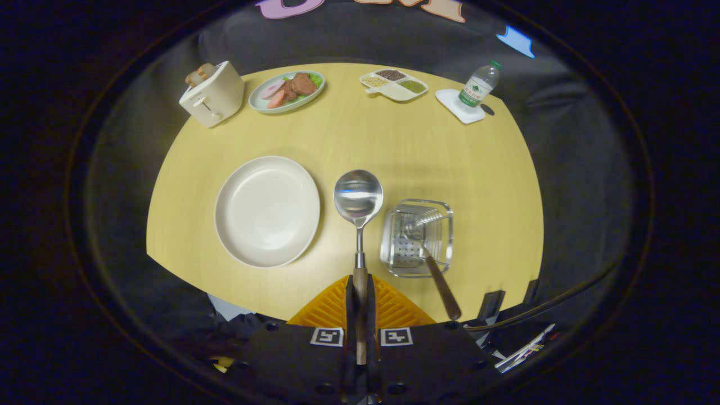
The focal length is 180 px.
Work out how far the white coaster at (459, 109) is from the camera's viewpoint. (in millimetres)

367mm.

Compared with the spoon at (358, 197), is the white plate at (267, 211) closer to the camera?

No.

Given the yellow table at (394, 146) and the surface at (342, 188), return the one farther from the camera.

The yellow table at (394, 146).

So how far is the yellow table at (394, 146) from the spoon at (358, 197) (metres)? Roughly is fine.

0.22m.

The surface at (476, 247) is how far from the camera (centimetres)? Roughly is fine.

30cm.

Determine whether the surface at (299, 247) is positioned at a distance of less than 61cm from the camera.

Yes.

